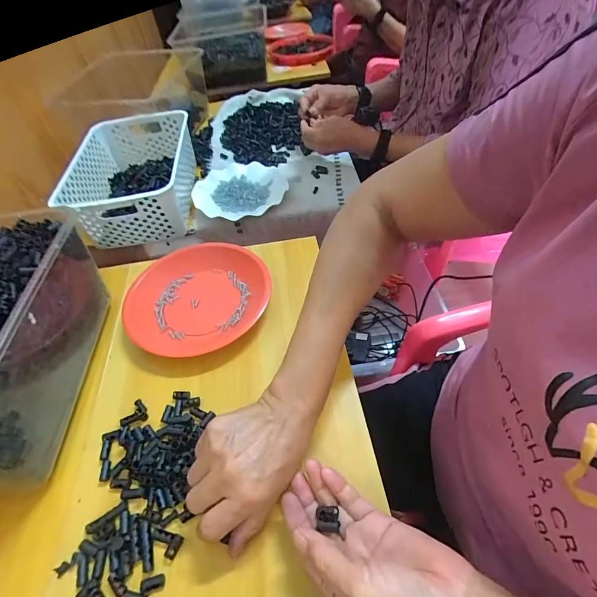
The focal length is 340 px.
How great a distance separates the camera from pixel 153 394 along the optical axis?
1.285 ft

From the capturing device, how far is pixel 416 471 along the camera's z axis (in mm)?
436

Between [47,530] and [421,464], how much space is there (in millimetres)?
414

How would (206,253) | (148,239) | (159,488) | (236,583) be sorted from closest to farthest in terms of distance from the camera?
(236,583) → (159,488) → (206,253) → (148,239)

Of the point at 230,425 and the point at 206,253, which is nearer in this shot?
the point at 230,425

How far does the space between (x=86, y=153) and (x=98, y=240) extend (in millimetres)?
214

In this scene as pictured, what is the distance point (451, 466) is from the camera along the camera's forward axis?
388 mm

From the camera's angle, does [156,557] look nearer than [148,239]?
Yes

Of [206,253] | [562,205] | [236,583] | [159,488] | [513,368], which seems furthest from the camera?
[206,253]

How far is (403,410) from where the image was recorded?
1.512 feet

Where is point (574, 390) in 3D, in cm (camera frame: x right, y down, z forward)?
(14.7, 4.9, 18.1)

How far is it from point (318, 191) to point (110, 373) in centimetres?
48.7

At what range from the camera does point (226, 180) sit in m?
0.708

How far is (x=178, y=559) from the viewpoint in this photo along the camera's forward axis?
0.295 m

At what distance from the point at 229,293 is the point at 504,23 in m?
0.541

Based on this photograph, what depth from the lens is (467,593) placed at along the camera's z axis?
0.685 feet

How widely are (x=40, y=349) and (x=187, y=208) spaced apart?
1.264ft

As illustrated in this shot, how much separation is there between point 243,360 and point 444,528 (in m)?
0.299

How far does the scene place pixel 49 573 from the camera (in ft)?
0.962

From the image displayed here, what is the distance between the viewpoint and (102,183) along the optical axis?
705 mm

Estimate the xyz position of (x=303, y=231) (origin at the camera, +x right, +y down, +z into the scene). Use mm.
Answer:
(10, -134, 674)

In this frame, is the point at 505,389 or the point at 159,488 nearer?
the point at 505,389

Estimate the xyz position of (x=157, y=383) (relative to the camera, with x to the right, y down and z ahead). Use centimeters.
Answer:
(-16.6, 10.1, 40.1)
